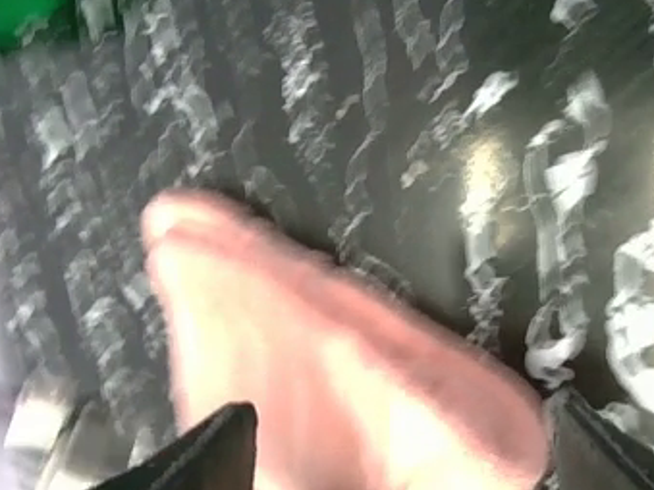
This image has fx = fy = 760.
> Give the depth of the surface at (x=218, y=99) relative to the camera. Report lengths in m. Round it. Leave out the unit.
0.43
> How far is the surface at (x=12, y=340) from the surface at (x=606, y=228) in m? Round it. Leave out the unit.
0.66
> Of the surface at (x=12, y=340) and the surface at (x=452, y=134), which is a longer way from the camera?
surface at (x=12, y=340)
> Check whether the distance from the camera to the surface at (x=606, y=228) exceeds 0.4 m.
no
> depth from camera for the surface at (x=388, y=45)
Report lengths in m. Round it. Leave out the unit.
0.33
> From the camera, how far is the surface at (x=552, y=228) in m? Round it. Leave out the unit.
0.29
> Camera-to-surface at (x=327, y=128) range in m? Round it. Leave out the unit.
0.38
